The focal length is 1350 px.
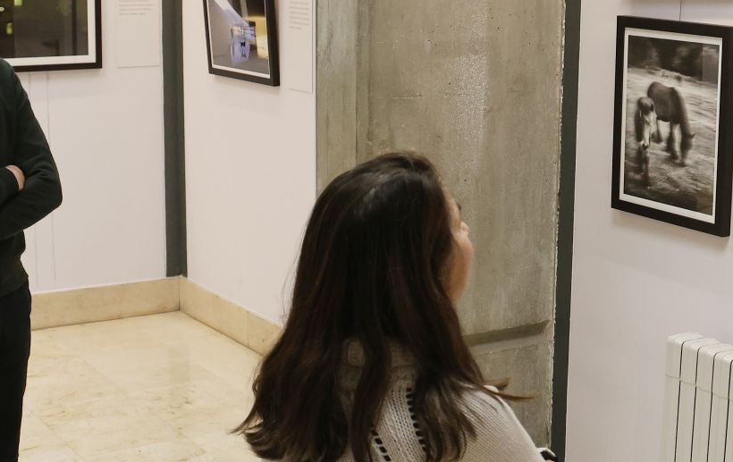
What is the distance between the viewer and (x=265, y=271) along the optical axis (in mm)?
7741

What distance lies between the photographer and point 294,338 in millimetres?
2087

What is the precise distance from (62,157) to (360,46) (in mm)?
3878

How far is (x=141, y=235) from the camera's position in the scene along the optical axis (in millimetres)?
8568

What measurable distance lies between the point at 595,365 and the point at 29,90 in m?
4.34

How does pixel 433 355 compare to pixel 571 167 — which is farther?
pixel 571 167

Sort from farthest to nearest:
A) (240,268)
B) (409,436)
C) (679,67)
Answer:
1. (240,268)
2. (679,67)
3. (409,436)

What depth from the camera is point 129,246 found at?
8.54 metres

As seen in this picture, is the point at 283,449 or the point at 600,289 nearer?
the point at 283,449

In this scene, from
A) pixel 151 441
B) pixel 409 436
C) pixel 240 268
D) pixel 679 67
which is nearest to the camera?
pixel 409 436

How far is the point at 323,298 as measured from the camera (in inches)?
81.1

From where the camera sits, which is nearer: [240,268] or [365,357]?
[365,357]

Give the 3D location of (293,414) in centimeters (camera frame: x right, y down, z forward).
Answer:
(-11, 28, 205)

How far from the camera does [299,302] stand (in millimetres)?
2091

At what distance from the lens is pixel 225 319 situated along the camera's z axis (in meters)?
8.21

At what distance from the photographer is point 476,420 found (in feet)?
6.72

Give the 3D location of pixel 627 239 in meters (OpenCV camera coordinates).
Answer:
(0.97, 0.03, 4.96)

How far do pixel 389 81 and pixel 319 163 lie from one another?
46 centimetres

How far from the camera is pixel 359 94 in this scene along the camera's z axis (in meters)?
4.78

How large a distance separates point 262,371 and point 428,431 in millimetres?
298

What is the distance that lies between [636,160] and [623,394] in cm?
90

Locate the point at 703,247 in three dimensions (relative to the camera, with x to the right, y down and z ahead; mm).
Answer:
(1165, 59, 4643)

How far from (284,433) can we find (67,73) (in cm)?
640
